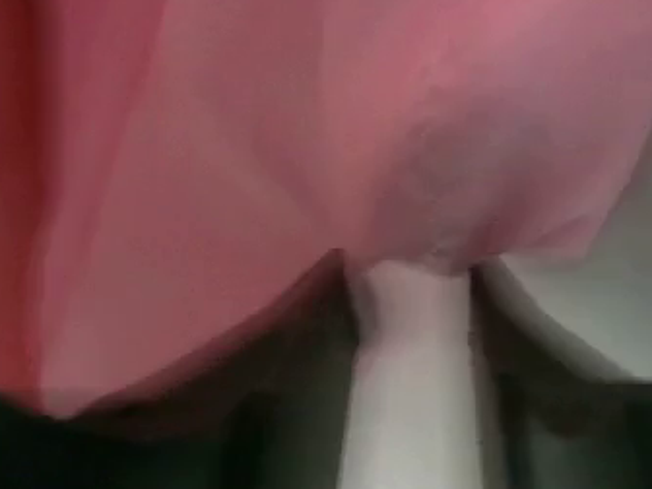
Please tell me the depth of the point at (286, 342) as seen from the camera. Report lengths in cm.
10.1 centimetres
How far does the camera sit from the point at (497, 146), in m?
0.111 metres
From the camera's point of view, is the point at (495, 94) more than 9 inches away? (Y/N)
N
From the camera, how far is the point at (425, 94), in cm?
11.3 centimetres
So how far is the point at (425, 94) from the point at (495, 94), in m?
0.012 metres
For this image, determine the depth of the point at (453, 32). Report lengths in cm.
11.1 centimetres
